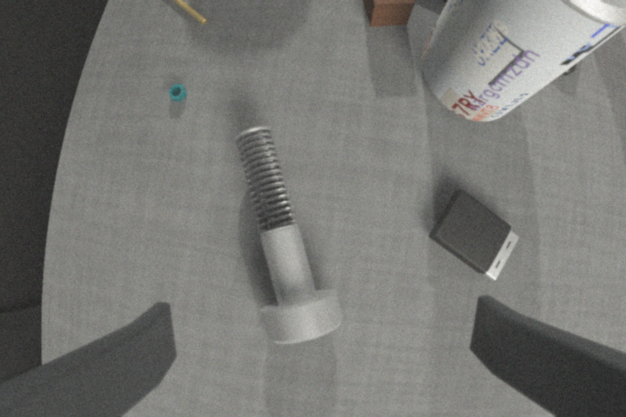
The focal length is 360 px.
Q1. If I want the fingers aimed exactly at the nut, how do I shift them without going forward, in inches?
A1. Left: 3.3 inches, up: 4.1 inches.

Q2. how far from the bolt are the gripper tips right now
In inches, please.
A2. 2.3 inches.

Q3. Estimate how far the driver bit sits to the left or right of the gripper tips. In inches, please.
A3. Left: 3.2 inches.

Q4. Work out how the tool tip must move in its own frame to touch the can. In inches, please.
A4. Right: 2.9 inches, up: 4.1 inches, forward: 0.5 inches.

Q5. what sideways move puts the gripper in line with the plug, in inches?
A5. Right: 3.3 inches.

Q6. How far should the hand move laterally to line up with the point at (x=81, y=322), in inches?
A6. Left: 6.0 inches.

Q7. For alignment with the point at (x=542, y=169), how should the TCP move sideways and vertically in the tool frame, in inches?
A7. Right: 5.6 inches, up: 2.2 inches.

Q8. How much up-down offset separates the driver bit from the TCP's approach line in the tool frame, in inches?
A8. Up: 6.3 inches.

